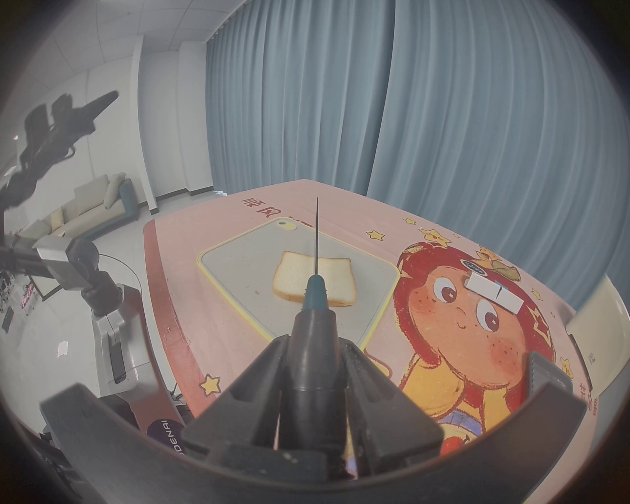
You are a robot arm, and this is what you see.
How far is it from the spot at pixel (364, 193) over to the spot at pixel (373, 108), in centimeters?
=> About 51.0cm
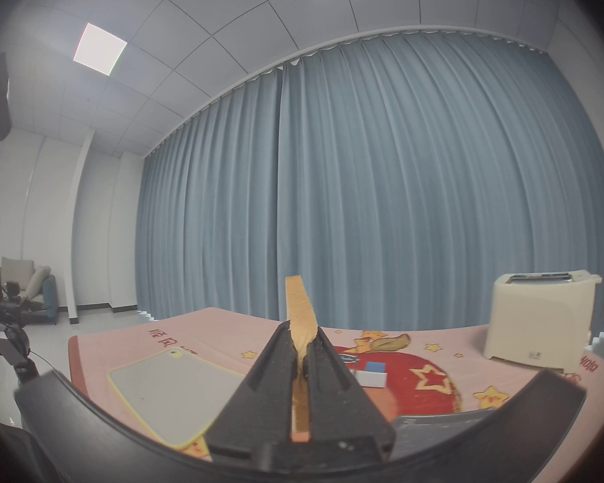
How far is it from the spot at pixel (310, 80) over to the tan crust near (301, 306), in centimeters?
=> About 175.7cm
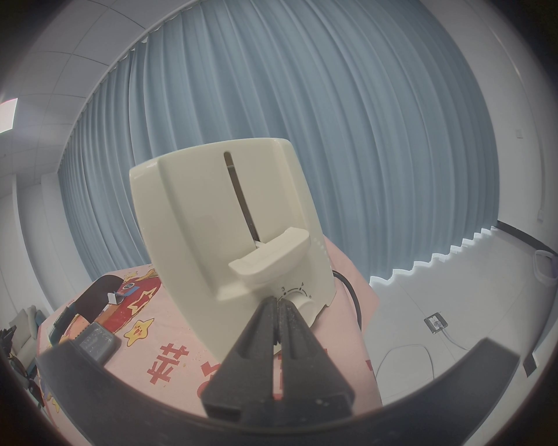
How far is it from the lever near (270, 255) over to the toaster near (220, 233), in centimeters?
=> About 3.0cm
